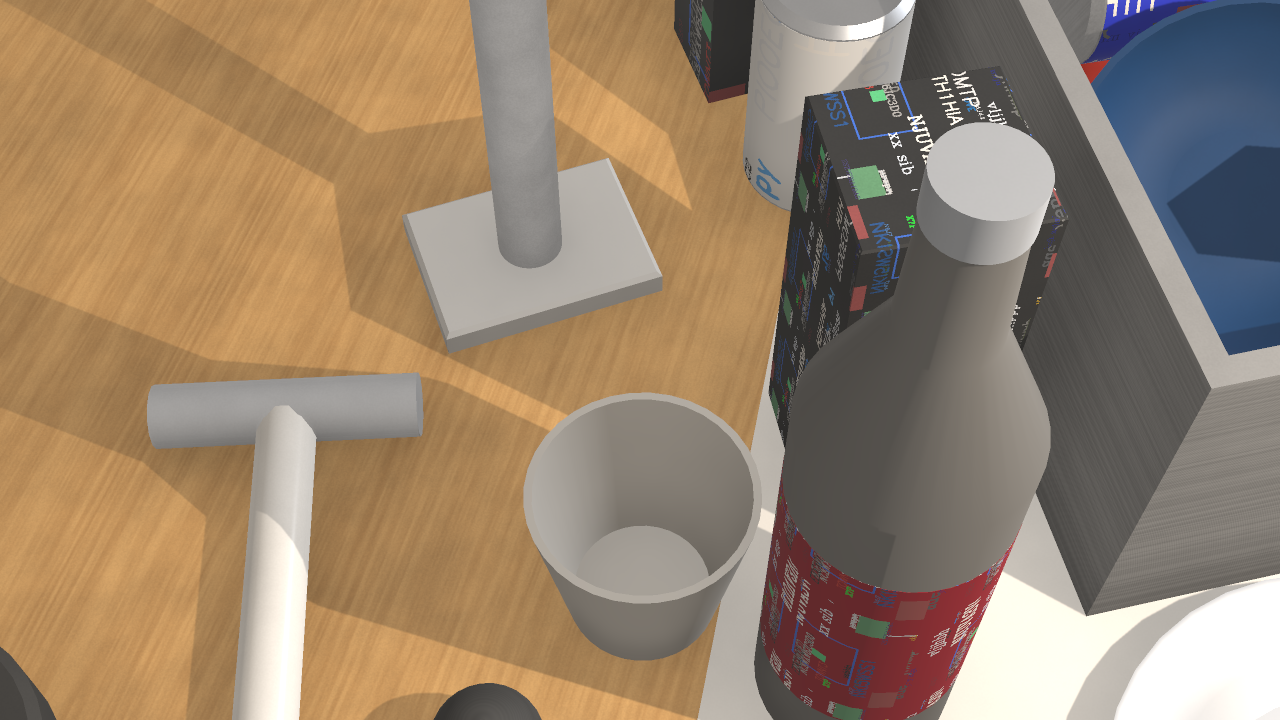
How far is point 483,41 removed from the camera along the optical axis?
2.005 feet

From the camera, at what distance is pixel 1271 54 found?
0.659 m

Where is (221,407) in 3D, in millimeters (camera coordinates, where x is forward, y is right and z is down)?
(673, -172, 19)

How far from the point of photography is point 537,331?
0.725 m

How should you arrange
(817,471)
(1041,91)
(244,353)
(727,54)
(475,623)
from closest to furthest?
(817,471), (1041,91), (475,623), (244,353), (727,54)

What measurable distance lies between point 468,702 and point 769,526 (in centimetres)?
15.2

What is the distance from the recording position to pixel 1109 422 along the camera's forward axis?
1.937ft

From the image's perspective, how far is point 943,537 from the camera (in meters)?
0.461

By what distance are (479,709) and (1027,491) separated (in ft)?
0.731

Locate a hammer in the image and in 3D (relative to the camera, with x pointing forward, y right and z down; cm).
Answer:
(280, 497), at (65.1, -14.3, 5.5)

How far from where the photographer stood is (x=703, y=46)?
0.777 metres

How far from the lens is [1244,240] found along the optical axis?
2.176ft

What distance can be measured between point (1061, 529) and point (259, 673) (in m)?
0.318

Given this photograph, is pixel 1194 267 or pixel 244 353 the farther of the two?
pixel 244 353

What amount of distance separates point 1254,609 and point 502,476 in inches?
11.89

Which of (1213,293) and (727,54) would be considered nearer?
(1213,293)

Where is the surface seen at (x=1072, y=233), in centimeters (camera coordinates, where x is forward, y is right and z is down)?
(59.1, 15.6, -4.6)

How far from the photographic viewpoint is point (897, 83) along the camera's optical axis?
1.806 ft
